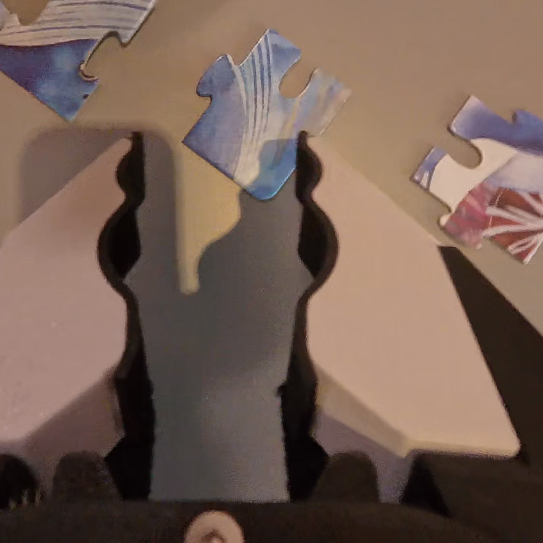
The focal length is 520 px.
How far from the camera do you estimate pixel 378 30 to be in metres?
0.162

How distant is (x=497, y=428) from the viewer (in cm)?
7.2

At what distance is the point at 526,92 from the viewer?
172 mm

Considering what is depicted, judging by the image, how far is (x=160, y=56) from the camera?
0.501ft

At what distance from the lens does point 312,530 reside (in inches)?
2.21

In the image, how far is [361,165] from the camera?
167mm

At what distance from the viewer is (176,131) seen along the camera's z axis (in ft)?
0.515

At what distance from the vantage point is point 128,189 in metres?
0.114
